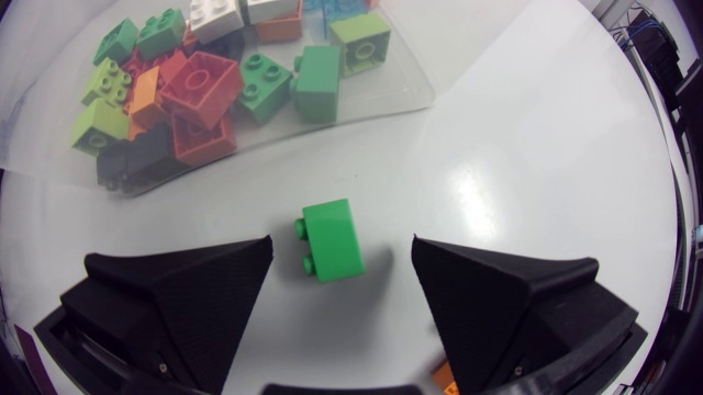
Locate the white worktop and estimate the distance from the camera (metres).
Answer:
(527,144), 0.143 metres

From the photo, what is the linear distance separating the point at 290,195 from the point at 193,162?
5.9cm

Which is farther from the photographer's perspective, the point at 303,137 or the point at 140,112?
the point at 303,137

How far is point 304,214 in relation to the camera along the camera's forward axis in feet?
0.32

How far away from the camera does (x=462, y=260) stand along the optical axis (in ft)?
0.21

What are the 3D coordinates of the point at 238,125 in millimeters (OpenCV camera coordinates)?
(-46, -24, 103)

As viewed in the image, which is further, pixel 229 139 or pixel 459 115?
pixel 459 115

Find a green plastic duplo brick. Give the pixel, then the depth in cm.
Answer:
(332,241), 9.5 cm

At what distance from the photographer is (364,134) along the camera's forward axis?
0.463 ft

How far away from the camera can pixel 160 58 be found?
0.157 ft

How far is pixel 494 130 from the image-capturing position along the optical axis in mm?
145

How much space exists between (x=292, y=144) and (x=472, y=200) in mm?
110

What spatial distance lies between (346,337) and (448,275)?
7.2 cm

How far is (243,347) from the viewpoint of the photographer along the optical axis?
0.11 meters

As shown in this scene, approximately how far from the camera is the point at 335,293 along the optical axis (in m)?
0.12

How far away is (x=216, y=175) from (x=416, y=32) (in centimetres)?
12.6

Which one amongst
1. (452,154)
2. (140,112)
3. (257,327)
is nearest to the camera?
(140,112)

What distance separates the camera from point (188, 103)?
73mm

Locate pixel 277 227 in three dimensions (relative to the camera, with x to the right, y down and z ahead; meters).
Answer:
(-0.034, 0.026, 0.127)
